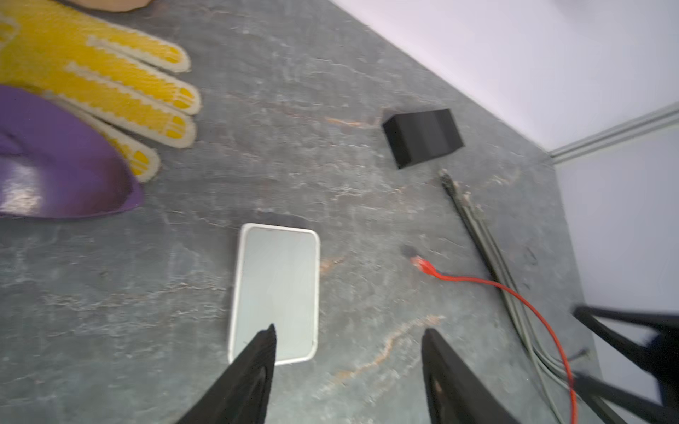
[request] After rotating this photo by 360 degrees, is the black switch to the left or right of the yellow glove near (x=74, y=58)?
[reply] right
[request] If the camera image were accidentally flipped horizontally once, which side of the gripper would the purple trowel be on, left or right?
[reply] right
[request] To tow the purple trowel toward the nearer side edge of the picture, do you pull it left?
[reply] yes
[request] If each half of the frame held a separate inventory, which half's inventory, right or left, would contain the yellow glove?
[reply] left
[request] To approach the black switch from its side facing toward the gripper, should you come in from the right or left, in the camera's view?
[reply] left
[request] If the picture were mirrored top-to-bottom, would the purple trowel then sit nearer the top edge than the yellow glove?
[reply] yes
